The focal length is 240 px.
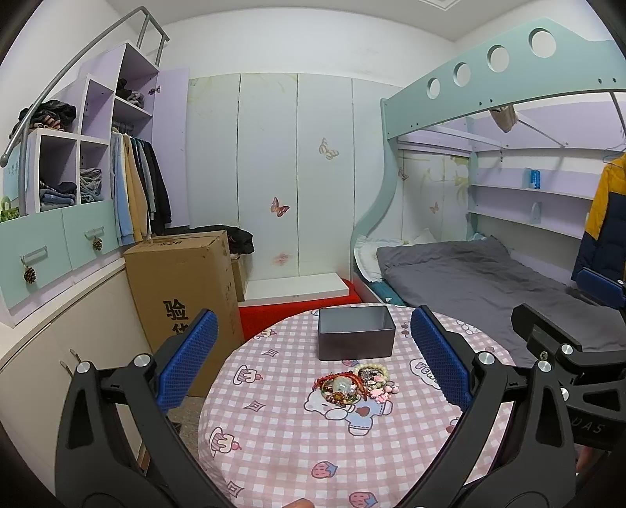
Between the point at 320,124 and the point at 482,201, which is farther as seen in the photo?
the point at 482,201

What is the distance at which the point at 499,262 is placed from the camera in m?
1.288

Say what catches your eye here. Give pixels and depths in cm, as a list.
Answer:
- round table (273, 441): 23.5 cm
- empty grey tin box (355, 332): 39.8 cm

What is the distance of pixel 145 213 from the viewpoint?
1.021m

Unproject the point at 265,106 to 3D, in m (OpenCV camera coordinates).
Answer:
(-0.321, -0.883, 1.400)

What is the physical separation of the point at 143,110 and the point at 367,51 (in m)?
1.649

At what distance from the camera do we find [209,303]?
89.5 cm

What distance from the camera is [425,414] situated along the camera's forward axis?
0.257 m

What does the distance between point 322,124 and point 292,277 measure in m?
1.078

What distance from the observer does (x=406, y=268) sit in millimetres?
1351

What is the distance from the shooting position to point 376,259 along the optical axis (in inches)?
60.71

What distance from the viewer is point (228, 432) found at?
0.793ft

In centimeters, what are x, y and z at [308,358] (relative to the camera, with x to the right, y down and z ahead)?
(-1.2, 22.5, 42.2)

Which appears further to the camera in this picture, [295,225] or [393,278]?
[295,225]

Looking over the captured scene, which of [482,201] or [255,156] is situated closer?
[255,156]

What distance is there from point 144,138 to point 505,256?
8.719 ft

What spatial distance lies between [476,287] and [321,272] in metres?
1.047

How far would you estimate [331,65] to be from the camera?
141.1 cm
